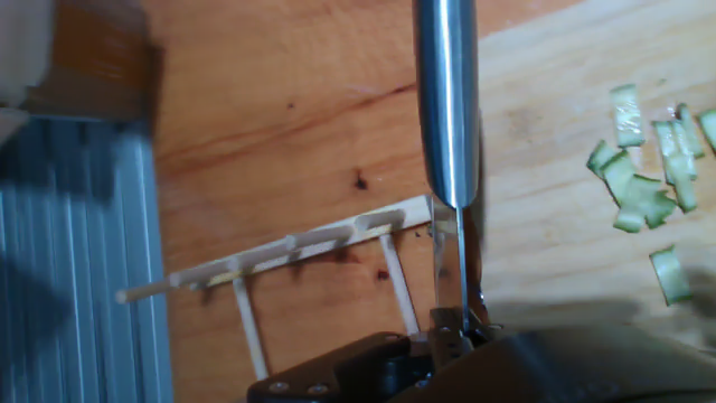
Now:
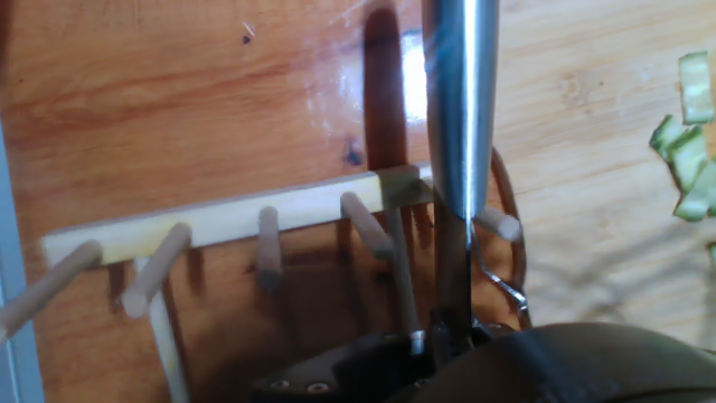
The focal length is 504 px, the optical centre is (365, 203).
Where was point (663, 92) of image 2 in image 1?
[596, 121]
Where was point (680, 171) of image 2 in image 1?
[612, 188]
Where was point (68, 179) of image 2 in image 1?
[187, 202]
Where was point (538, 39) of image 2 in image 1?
[486, 88]
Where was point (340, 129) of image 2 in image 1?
[351, 164]
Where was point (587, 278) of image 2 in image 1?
[536, 280]
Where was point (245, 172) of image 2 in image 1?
[288, 196]
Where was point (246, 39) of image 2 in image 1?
[290, 106]
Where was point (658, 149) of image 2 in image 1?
[593, 169]
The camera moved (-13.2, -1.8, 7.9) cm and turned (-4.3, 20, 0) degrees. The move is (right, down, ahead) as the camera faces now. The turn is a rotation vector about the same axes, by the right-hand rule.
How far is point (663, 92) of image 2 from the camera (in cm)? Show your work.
Same point in image 1: (596, 121)
Lens distortion: small
Corrected for the turn = (596, 121) rotated by (4.3, -20, 0) degrees = (407, 90)
Disparity in x = 407 - 663 = -256 px
Pixels from centre = 407 - 365 = 42 px
Depth = (focal length * move right - pixels from centre * move ahead) / disparity = (504 * (-13.2) - 42 * 7.9) / (-256) = (-6652.8 - 331.8) / (-256) = -6984.6 / (-256) = 27.3 cm
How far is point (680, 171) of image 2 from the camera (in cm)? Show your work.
Same point in image 1: (612, 188)
Lens distortion: small
Corrected for the turn = (612, 188) rotated by (4.3, -20, 0) degrees = (420, 153)
Disparity in x = 420 - 680 = -260 px
Pixels from centre = 420 - 365 = 55 px
Depth = (focal length * move right - pixels from centre * move ahead) / disparity = (504 * (-13.2) - 55 * 7.9) / (-260) = (-6652.8 - 434.5) / (-260) = -7087.3 / (-260) = 27.3 cm
